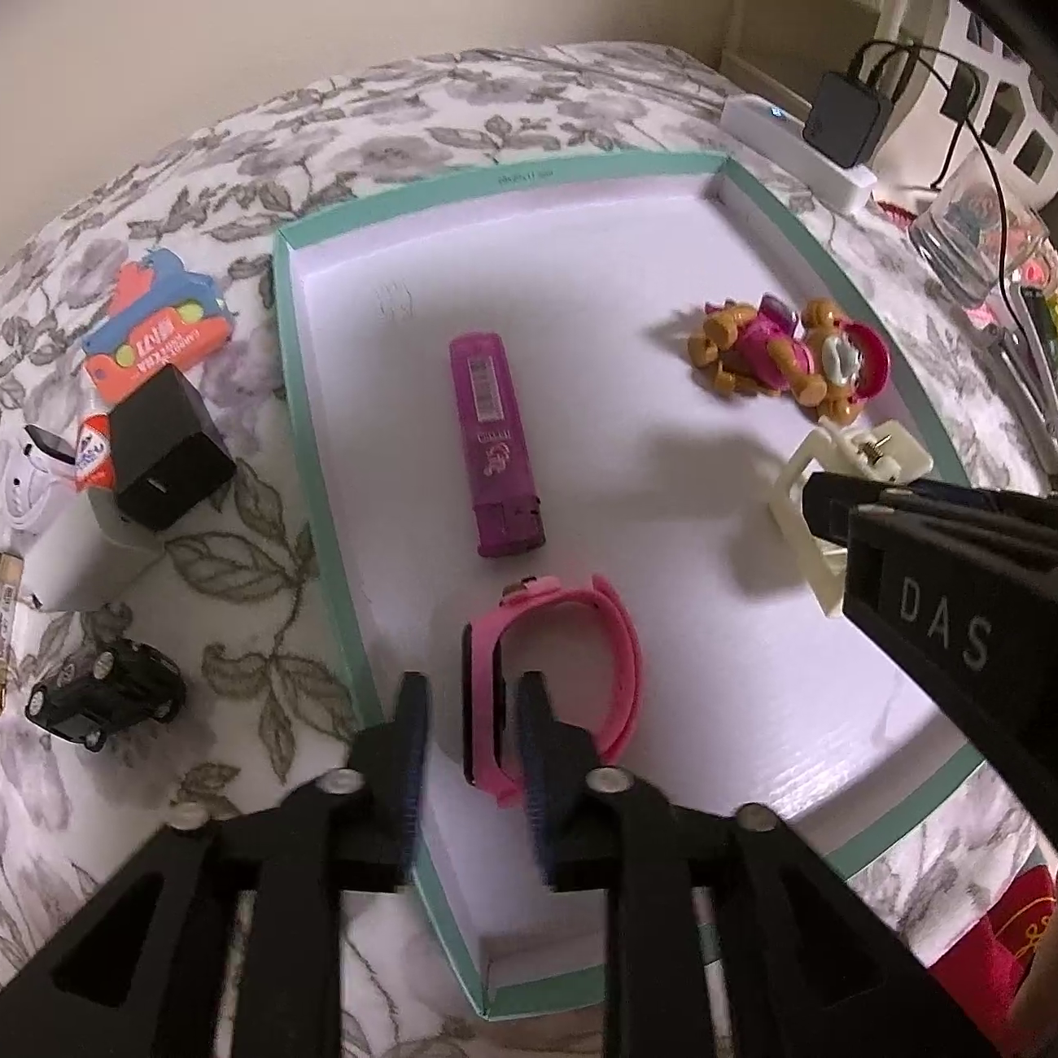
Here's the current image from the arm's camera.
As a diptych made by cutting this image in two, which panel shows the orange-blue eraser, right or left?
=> left
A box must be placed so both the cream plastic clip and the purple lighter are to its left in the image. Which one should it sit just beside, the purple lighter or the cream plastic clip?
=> the cream plastic clip
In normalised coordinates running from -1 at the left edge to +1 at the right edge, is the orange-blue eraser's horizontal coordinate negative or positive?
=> negative
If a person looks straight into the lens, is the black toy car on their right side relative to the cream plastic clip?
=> yes
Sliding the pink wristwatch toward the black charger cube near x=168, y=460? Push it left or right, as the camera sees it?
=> left
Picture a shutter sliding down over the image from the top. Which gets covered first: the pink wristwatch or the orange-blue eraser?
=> the orange-blue eraser
